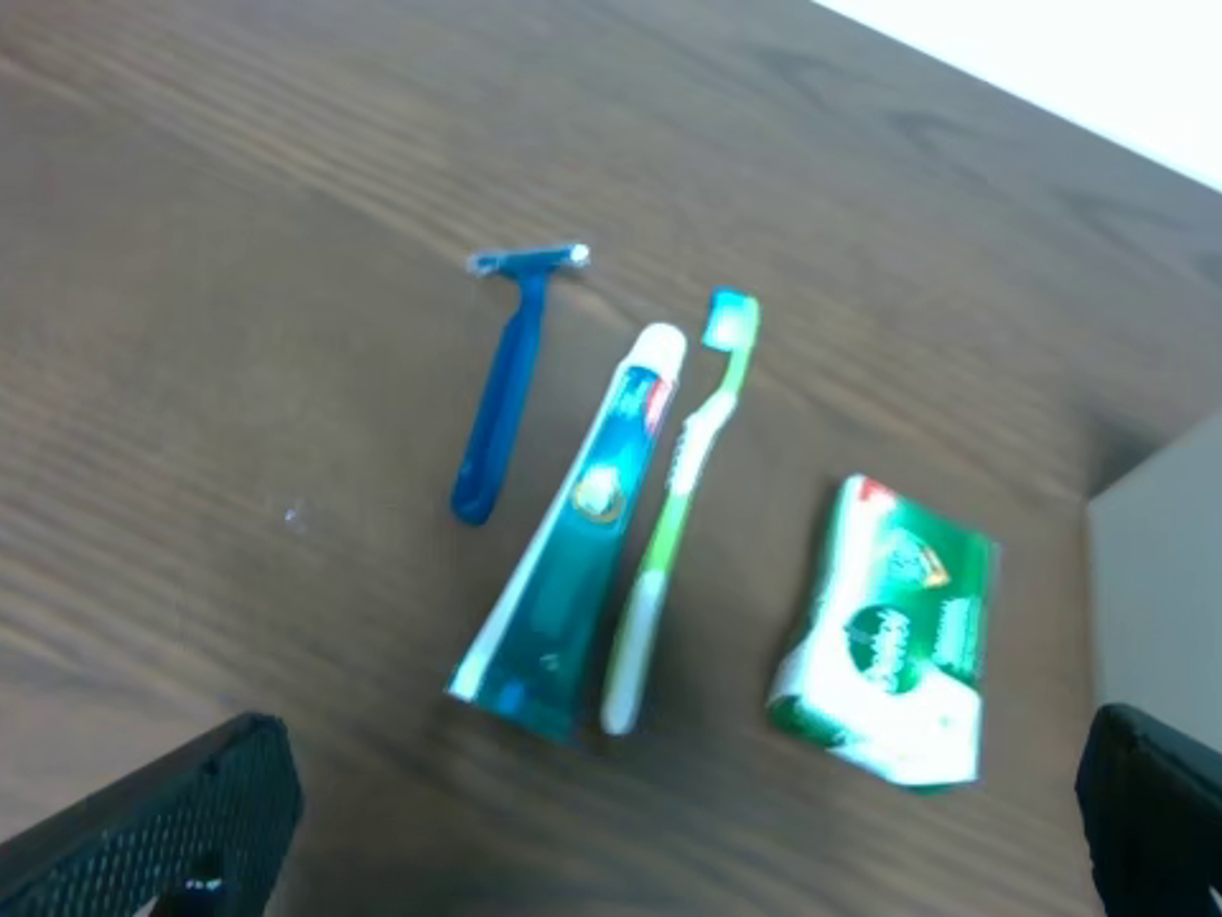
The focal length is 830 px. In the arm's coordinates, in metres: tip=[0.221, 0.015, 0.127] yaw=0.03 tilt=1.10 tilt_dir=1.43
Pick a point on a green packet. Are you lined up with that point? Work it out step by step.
Green packet: at (874, 691)
Going straight down, the gripper lands at: (492, 904)
Gap right in the picture ≈ 0.097 m
Gap up in the picture ≈ 0.054 m
Picture right, in the arm's axes = (cos(yaw), sin(yaw)) = (cos(0.03), sin(0.03)) = (1.000, 0.030)
Picture up, in the arm's axes = (-sin(yaw), cos(yaw)) = (-0.030, 1.000)
Move = gap right × picture right + gap up × picture up = 0.097 × (1.000, 0.030) + 0.054 × (-0.030, 1.000) = (0.095, 0.057) m
Target = tip + move = (0.221, 0.015) + (0.095, 0.057) = (0.316, 0.072) m
Length of the move = √(0.095² + 0.057²) = 0.111 m
Lined up (within 0.02 m)? 0.111 ≥ 0.02, so no
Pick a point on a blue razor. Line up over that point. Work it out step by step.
Blue razor: at (523, 266)
Going straight down, the gripper lands at: (492, 904)
Gap right in the picture ≈ -0.016 m (measured parallel to the ground, though from here the point appears right of the landing spot)
Gap up in the picture ≈ 0.214 m
Picture right, in the arm's axes = (cos(yaw), sin(yaw)) = (cos(0.03), sin(0.03)) = (1.000, 0.030)
Picture up, in the arm's axes = (-sin(yaw), cos(yaw)) = (-0.030, 1.000)
Move = gap right × picture right + gap up × picture up = -0.016 × (1.000, 0.030) + 0.214 × (-0.030, 1.000) = (-0.022, 0.214) m
Target = tip + move = (0.221, 0.015) + (-0.022, 0.214) = (0.199, 0.229) m
Length of the move = √((-0.022)² + 0.214²) = 0.215 m
Already lined up (within 0.02 m)? 0.215 ≥ 0.02, so no
